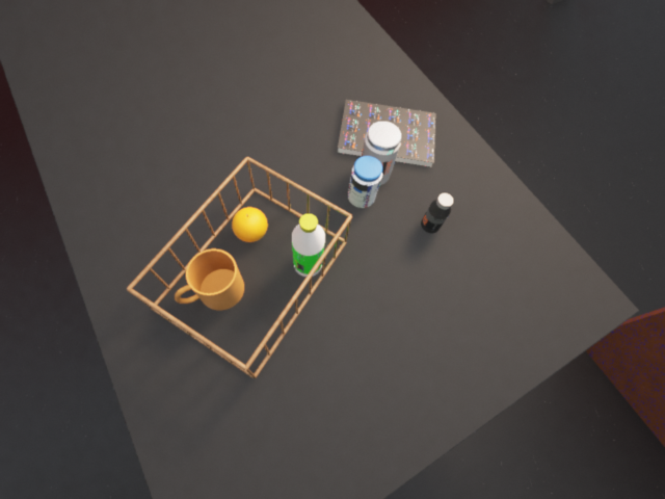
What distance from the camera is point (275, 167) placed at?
912 mm

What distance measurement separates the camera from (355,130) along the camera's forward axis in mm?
950

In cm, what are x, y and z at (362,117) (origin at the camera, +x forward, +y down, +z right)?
(96.9, -33.2, 7.5)

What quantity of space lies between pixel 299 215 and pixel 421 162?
1.079 feet

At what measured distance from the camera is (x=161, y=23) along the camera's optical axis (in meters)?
1.10

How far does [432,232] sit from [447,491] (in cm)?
115.0

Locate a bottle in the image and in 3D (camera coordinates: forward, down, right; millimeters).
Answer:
[436, 213], at (795, -74, 216)

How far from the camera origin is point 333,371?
0.72m

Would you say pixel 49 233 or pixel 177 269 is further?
pixel 49 233

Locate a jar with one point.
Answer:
(365, 181)

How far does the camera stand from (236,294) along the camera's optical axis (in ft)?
2.41

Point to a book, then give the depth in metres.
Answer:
(405, 119), 0.977 metres

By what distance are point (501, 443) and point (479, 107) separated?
1819 mm

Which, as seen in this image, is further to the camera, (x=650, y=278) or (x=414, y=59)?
(x=414, y=59)

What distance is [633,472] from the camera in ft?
5.01

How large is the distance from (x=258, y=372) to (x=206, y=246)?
284 millimetres

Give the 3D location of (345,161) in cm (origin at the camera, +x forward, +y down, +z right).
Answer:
(93.2, -21.3, 3.2)

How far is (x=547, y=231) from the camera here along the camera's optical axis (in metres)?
0.89

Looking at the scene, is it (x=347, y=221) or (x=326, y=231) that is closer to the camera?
(x=347, y=221)

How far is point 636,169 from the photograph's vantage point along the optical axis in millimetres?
2186
